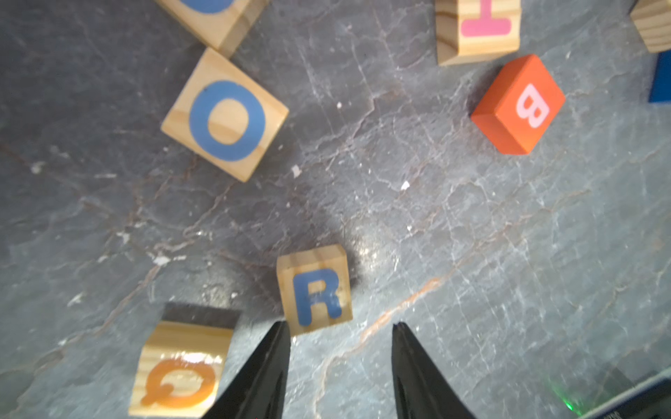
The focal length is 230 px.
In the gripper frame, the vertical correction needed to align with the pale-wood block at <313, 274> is 0.8 inches up.
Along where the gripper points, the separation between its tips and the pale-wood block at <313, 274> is 0.4 inches.
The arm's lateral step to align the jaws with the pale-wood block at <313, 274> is 0.4 inches to the left.
